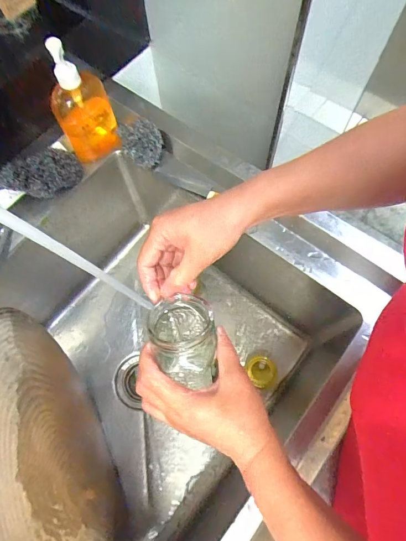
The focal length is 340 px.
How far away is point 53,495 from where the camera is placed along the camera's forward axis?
43.1 cm

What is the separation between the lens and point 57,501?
43.2cm

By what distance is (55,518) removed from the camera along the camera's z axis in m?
0.416

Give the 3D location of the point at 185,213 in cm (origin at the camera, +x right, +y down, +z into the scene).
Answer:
(-1.7, -5.2, 31.4)

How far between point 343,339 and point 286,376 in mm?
203

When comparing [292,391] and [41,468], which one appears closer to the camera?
[41,468]

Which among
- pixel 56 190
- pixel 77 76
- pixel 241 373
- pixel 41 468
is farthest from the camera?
pixel 56 190

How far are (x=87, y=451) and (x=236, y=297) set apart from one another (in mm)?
426

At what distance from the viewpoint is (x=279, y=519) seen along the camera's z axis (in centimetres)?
26.4

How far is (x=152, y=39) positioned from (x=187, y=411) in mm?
696

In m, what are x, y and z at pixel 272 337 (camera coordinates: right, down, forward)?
(0.153, 0.147, 0.751)

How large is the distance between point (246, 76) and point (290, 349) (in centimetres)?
59.3

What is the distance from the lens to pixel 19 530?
1.118 ft

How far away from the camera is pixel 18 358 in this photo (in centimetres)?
48.0

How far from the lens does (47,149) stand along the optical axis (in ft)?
1.818

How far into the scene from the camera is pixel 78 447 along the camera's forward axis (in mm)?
583

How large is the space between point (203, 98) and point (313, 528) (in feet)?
2.736

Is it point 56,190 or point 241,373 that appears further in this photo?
point 56,190

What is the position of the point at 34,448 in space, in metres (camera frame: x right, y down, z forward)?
(-0.214, 0.225, 0.432)

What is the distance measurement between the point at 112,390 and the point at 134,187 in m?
0.437

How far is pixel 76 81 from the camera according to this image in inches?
19.65

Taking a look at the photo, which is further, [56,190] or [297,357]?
[297,357]

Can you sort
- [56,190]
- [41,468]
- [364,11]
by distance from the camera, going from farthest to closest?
[364,11] → [56,190] → [41,468]
